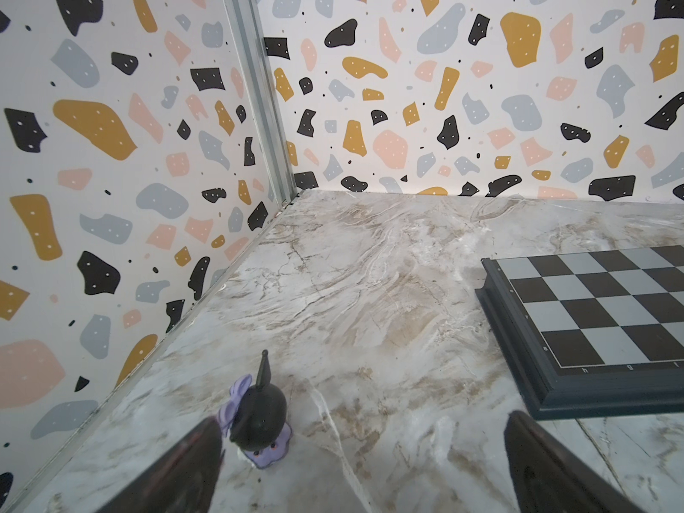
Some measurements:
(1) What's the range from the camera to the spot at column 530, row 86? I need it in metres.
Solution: Depth: 0.373 metres.
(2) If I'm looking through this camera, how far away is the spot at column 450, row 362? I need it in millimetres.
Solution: I'd estimate 223 millimetres.
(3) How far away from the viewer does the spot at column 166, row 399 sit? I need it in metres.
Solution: Close to 0.236 metres.
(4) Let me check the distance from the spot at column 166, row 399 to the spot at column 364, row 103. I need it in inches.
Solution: About 16.8 inches apart.
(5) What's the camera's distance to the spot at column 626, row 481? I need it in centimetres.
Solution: 14.9 centimetres.
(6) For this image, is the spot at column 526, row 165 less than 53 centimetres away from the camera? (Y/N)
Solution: Y
